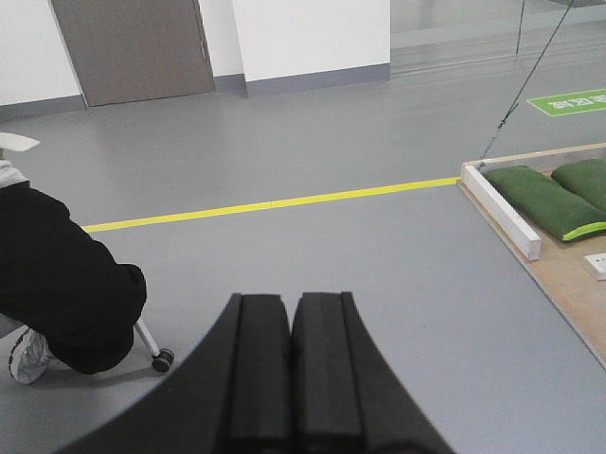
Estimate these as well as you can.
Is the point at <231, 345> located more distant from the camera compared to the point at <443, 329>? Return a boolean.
false
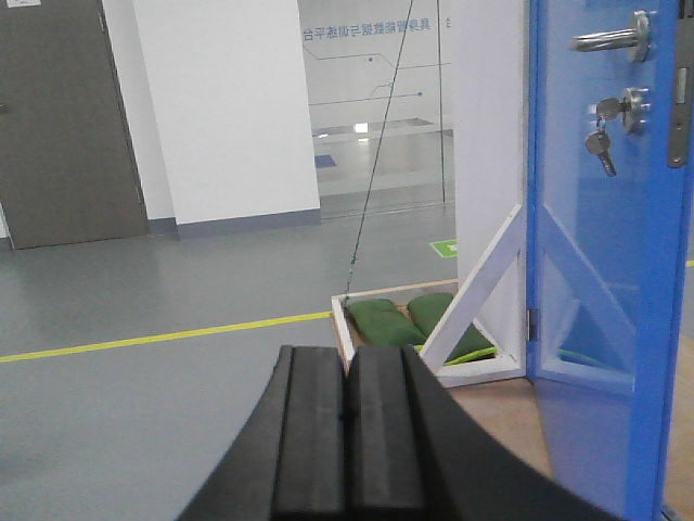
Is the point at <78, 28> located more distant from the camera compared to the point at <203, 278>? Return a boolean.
true
